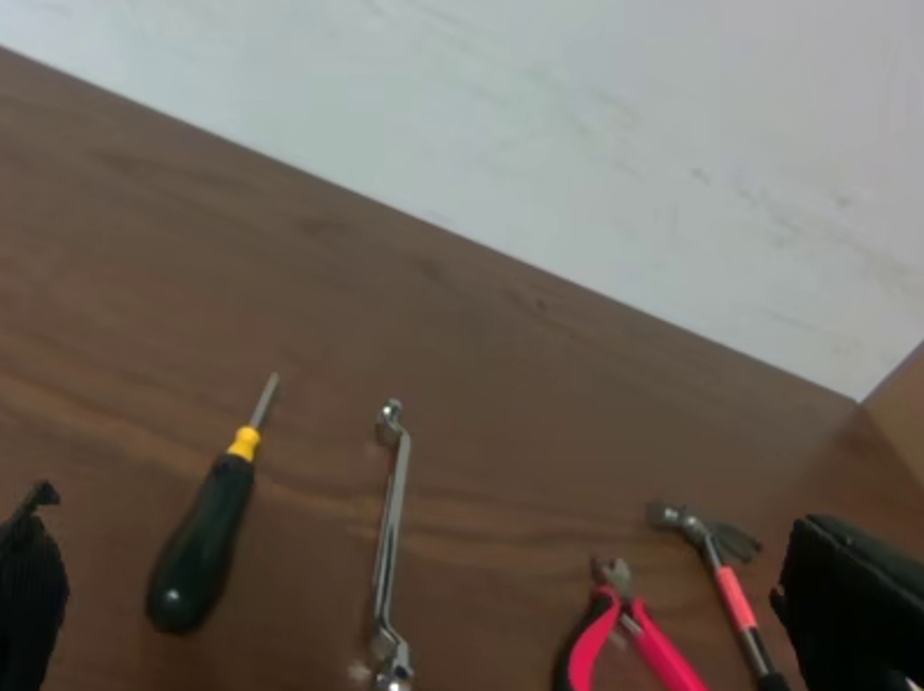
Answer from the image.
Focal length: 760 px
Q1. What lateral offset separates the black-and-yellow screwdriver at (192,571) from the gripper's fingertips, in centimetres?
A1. left: 7.6

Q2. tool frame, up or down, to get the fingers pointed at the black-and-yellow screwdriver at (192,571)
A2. down

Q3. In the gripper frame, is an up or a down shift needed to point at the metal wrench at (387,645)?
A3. down

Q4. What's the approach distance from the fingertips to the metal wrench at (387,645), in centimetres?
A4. 12.8

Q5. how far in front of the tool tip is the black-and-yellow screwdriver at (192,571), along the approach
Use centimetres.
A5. 12.1

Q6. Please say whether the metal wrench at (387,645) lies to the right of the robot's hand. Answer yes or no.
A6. no

